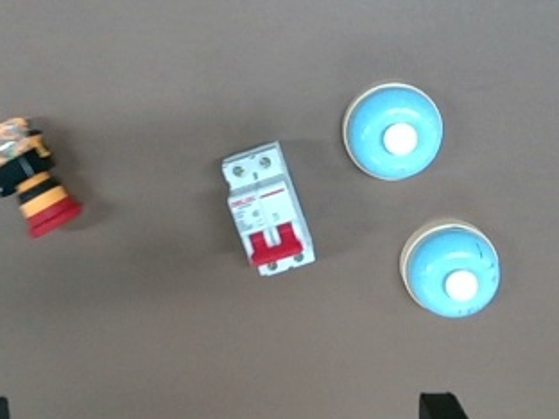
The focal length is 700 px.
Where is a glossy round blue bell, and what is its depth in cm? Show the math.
Pixel: (393, 126)
Edge pixels: (351, 159), (433, 104)
Size in pixels = sqrt((433 - 351)^2 + (159 - 104)^2) = 99 px
Real size: about 6.1 cm
Distance from the camera = focal length * real size / size in pixels = 700 * 6.1 / 99 = 43.1 cm
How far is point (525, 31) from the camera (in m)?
0.447
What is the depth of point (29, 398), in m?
0.509
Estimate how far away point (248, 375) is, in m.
0.499
